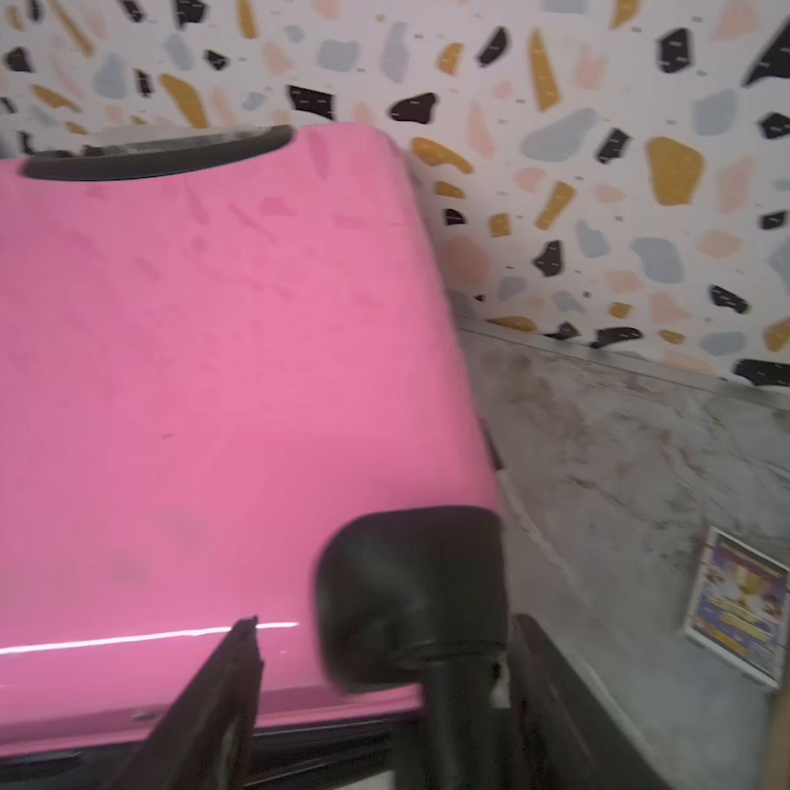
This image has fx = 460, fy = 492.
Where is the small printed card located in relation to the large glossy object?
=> The small printed card lies on the marbled surface to the right of the large glossy object.
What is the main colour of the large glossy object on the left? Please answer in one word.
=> Pink
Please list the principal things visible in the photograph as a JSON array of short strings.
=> ["large glossy object with rounded edges", "small printed card", "patterned backdrop", "marbled surface", "dark gripper parts"]
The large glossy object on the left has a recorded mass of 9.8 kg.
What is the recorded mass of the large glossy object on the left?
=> 9.8 kg
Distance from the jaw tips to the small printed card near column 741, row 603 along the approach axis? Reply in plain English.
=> The small printed card near column 741, row 603 is 17.1 cm ahead.
